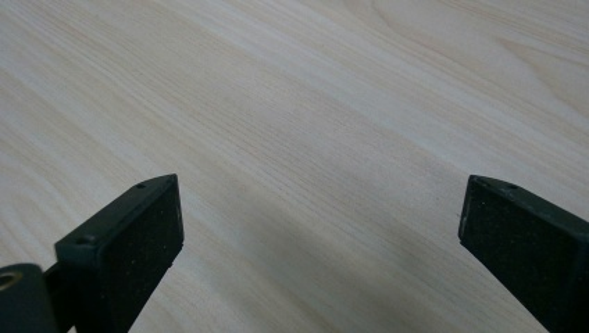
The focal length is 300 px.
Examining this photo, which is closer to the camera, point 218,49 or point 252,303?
point 252,303

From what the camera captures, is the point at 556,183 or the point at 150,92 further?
the point at 150,92

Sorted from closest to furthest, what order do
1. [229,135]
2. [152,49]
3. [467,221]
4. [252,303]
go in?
[467,221], [252,303], [229,135], [152,49]

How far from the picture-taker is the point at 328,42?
0.508 ft

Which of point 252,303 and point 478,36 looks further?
point 478,36

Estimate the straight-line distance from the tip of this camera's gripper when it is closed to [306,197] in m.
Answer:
0.020

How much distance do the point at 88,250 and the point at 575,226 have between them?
0.097 m

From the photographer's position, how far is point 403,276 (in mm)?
117

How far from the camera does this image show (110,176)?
0.470 ft

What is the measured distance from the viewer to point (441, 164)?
5.09 inches

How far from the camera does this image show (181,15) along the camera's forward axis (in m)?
0.171

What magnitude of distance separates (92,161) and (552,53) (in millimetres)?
225

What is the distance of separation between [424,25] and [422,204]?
92 mm

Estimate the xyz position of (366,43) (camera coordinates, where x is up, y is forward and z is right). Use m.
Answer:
(0.062, 0.152, 0.036)

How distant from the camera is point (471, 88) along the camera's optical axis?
0.139 meters

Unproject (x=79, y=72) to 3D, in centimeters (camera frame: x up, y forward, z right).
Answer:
(5.2, 16.6, -11.8)

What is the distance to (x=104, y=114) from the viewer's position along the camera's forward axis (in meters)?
0.155

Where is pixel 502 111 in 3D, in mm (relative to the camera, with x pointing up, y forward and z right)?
(24, 134, 93)

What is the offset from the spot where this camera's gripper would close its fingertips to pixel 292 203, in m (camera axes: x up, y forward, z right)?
(-0.009, 0.018, -0.010)

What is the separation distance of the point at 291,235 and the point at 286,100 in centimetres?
6.4

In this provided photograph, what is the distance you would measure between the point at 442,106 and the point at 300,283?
0.100m

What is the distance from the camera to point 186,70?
15.8 centimetres

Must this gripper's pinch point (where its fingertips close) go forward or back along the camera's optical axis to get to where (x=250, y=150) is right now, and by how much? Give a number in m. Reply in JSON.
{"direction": "forward", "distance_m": 0.028}

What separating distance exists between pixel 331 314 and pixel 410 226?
0.047m

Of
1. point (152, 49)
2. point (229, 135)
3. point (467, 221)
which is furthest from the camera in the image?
point (152, 49)

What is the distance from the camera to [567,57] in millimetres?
138

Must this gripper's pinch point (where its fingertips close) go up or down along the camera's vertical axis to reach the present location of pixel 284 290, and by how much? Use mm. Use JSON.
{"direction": "down", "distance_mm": 43}
